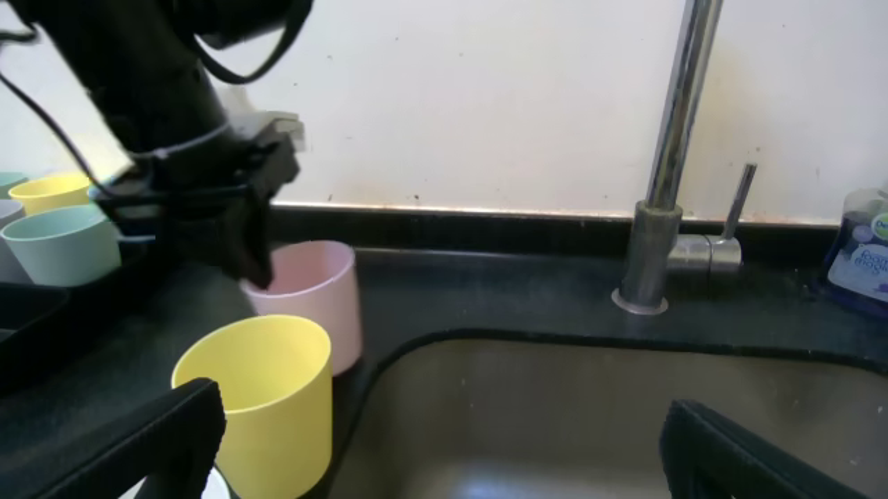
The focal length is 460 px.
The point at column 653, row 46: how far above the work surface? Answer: 20.6 centimeters
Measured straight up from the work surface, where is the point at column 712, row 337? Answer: 0.0 centimeters
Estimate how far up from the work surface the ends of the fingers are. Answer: 16.3 centimeters
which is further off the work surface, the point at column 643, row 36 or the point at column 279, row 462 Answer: the point at column 643, row 36
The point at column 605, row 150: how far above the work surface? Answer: 11.1 centimeters
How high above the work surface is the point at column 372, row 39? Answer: 21.5 centimeters
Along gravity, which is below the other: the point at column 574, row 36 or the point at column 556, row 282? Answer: the point at column 556, row 282
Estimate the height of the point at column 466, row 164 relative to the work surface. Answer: 9.4 centimeters
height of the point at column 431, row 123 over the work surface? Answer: 13.7 centimeters
